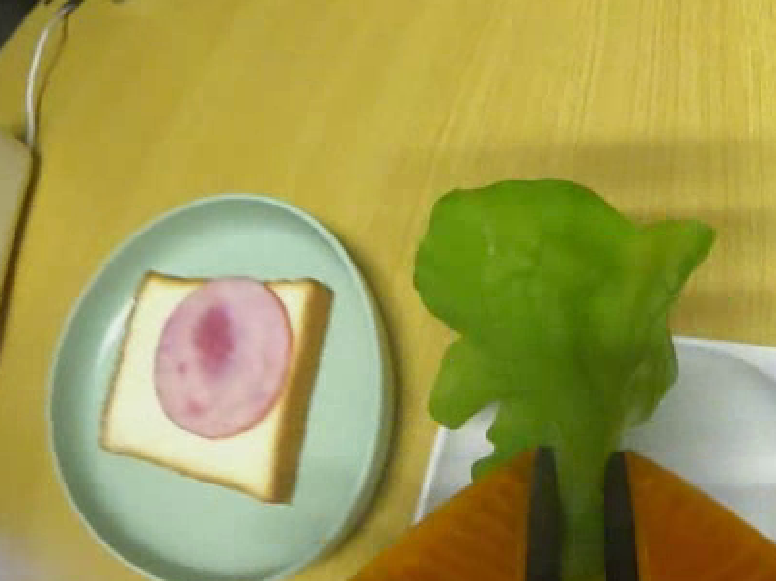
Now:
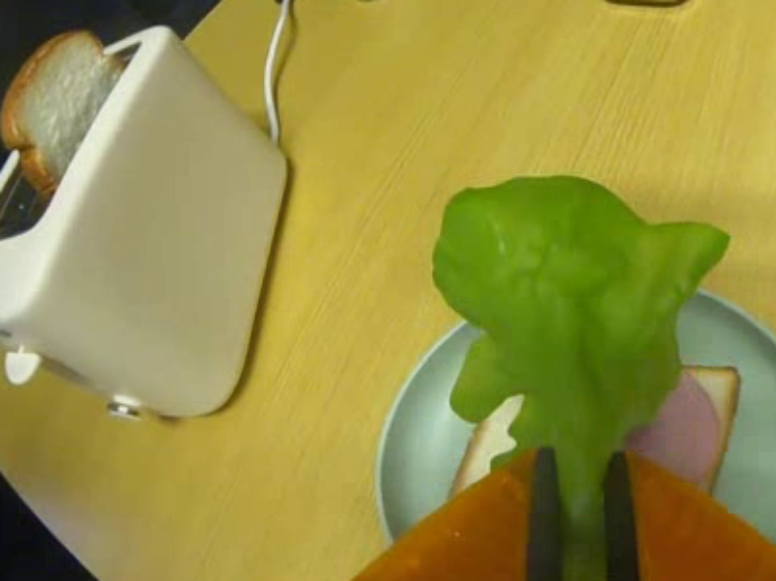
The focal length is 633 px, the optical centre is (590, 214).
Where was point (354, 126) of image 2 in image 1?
[88, 116]
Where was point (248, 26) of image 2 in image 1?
[25, 41]
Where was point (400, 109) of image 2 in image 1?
[121, 92]
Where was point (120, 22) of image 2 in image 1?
out of view
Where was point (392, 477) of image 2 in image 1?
[65, 414]
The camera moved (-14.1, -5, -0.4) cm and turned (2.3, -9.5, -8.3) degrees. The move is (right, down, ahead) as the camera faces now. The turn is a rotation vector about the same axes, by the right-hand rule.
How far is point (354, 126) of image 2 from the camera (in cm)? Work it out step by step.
In image 1: (88, 116)
Lens distortion: too large to triangulate
Estimated depth ≈ 45.8 cm
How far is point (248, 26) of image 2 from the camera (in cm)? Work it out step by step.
In image 1: (25, 41)
Lens distortion: too large to triangulate
Estimated depth ≈ 61.2 cm
